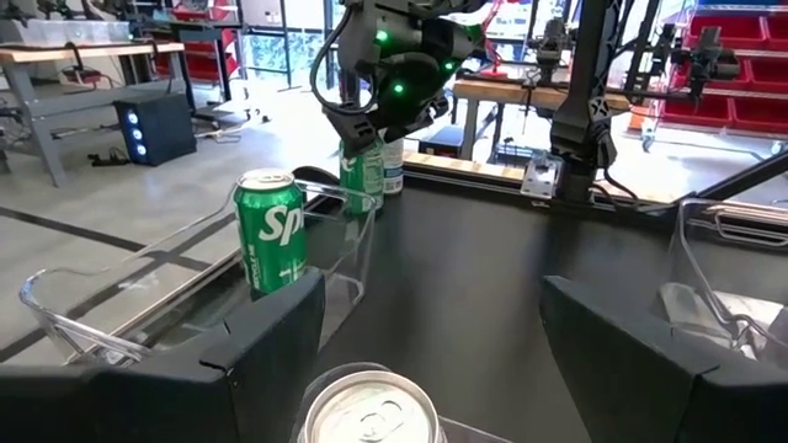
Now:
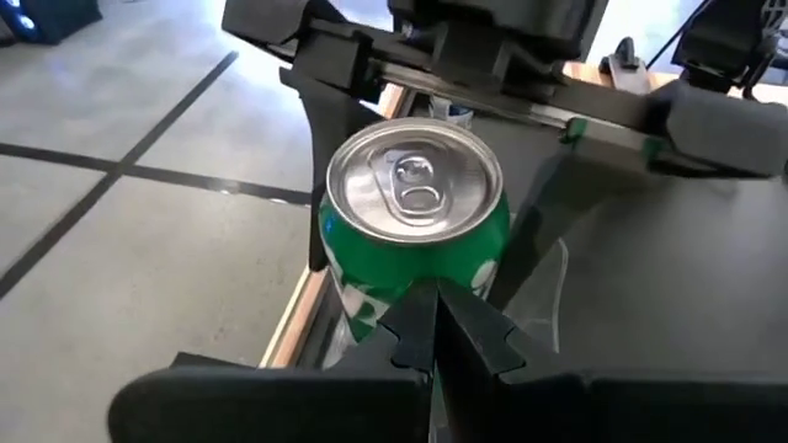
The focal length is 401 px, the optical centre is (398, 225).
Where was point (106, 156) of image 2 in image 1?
[160, 247]
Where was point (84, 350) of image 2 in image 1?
hidden
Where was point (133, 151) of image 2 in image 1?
[182, 246]
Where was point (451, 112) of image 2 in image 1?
[379, 176]
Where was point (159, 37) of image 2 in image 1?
[233, 167]
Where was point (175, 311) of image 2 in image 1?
hidden
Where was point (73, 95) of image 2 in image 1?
[153, 201]
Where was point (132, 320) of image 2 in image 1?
hidden
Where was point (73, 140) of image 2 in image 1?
[140, 232]
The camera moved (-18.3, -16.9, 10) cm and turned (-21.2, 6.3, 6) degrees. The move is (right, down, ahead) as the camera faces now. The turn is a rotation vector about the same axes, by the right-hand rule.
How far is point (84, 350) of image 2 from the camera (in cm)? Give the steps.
Same point in image 1: hidden, so can't triangulate
Estimated depth ≈ 116.8 cm
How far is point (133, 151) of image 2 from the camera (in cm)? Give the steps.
Same point in image 1: (182, 246)
Lens distortion: small
Without the rotation = (182, 246) rotated by (21.2, -6.3, -6) degrees = (106, 118)
Parallax in y = 118 - 151 = -33 px
Pixels from centre = 118 - 225 = -107 px
Depth = (focal length × move down - pixels from centre × move ahead) / parallax = (401 × (-16.9) - (-107) × 10) / (-33) = (-6776.9 - (-1070)) / (-33) = -5706.9 / (-33) = 172.9 cm
